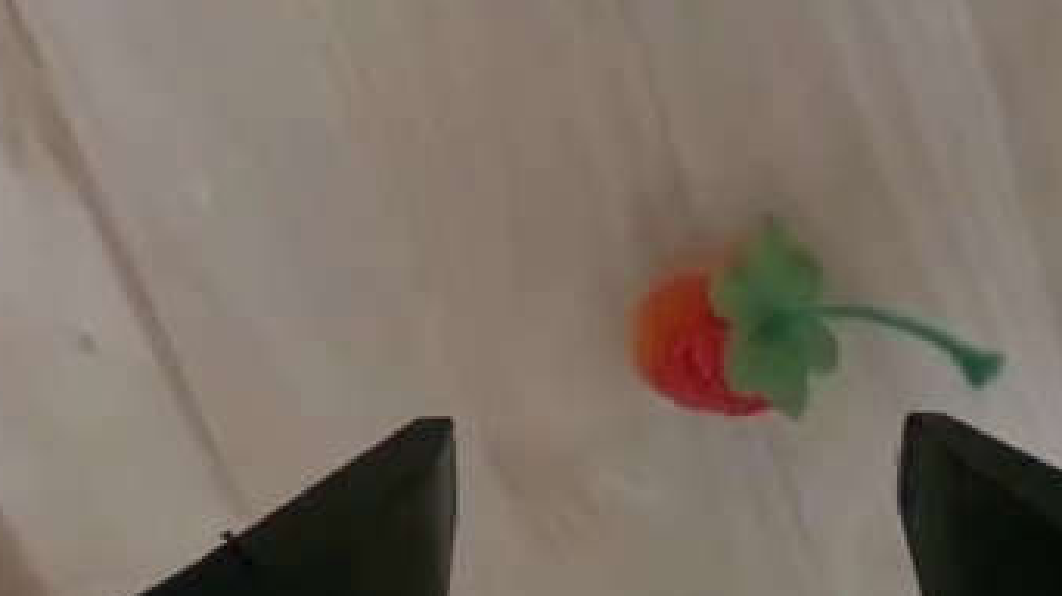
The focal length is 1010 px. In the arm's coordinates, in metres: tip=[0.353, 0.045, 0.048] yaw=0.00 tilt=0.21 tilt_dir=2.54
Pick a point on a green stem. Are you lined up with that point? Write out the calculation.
Green stem: pixel (895, 321)
Where the gripper would land: (699, 352)
Error right in the image ≈ 0.030 m
Error up in the image ≈ 0.002 m
Image right, in the arm's axes = (cos(yaw), sin(yaw)) = (cos(0.00), sin(0.00)) = (1.000, 0.000)
Image up, in the arm's axes = (-sin(yaw), cos(yaw)) = (0.000, 1.000)
Move = error right × image right + error up × image up = 0.030 × (1.000, 0.000) + 0.002 × (0.000, 1.000) = (0.030, 0.002) m
Goal = tip + move = (0.353, 0.045) + (0.030, 0.002) = (0.383, 0.047) m
Distance to move = √(0.030² + 0.002²) = 0.030 m
Lined up (within 0.02 m)? 0.030 ≥ 0.02, so no
